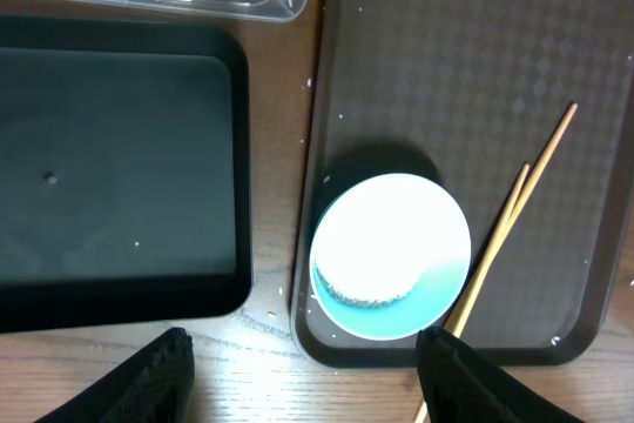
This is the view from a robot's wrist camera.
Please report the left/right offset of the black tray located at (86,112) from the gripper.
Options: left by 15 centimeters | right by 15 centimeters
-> left by 15 centimeters
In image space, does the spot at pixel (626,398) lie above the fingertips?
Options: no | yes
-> no
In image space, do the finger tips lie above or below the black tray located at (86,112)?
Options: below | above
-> below
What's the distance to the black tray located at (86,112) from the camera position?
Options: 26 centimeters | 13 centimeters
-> 26 centimeters
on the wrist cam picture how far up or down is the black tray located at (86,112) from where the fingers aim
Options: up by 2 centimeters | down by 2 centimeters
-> up by 2 centimeters
